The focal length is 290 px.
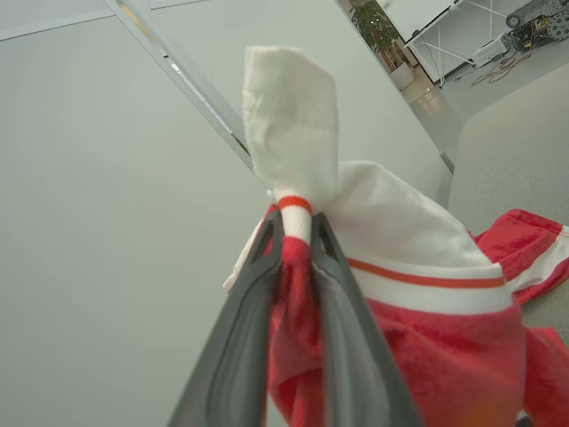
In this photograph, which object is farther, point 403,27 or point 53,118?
point 403,27

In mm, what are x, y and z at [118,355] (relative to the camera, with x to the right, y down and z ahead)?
(-252, 217, 439)

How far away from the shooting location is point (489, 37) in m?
2.896

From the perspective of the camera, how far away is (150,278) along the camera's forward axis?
19.68 inches

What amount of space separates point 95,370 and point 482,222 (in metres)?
0.771

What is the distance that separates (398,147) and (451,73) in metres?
3.070

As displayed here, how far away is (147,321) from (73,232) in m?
0.184

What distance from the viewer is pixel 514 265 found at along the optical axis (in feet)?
1.386

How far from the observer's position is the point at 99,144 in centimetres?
50.3

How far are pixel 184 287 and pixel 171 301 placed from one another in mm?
33

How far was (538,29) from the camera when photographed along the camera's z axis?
2.251 metres

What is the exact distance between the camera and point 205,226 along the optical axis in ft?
1.945

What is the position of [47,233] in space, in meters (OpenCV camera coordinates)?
(-0.352, 0.031, 0.421)

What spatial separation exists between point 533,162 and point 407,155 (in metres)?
0.602

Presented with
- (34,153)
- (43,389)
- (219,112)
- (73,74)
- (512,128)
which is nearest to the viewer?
(43,389)

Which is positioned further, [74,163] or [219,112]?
[219,112]

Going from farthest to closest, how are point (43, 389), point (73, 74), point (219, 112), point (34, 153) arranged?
1. point (219, 112)
2. point (73, 74)
3. point (34, 153)
4. point (43, 389)

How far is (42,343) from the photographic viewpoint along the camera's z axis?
0.386 metres

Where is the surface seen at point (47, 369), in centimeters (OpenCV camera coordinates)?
(-32.0, 21.2, 38.1)

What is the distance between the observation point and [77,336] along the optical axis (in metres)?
0.413

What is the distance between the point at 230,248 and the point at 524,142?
807 millimetres

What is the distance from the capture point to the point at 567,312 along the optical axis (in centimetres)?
39.4

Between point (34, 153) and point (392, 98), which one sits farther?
point (392, 98)
